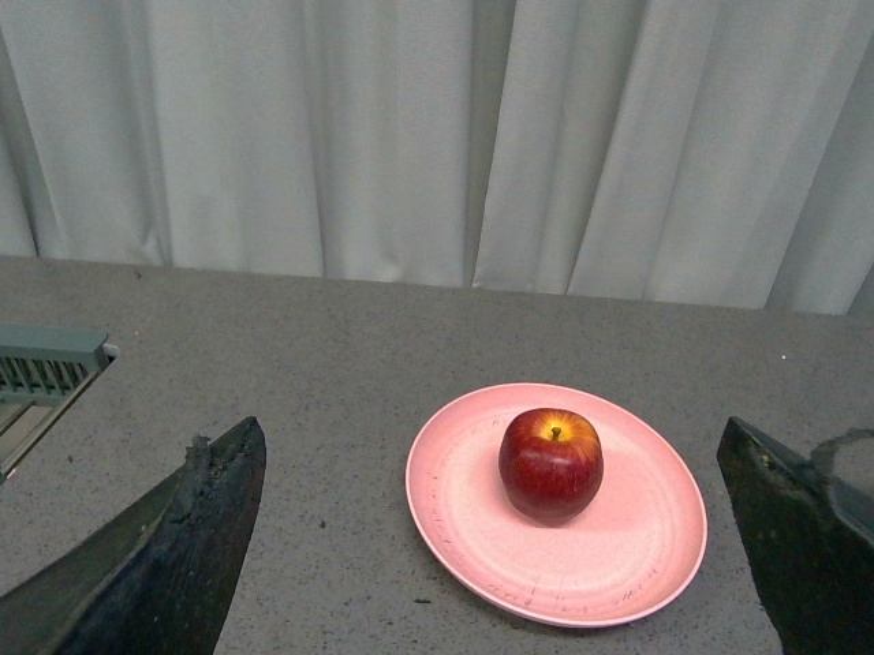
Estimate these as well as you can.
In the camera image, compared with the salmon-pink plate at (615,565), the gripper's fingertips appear higher.
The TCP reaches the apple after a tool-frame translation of 7 cm right, 20 cm down and 21 cm forward.
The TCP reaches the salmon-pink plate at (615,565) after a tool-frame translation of 12 cm right, 27 cm down and 17 cm forward.
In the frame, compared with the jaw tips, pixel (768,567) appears lower.
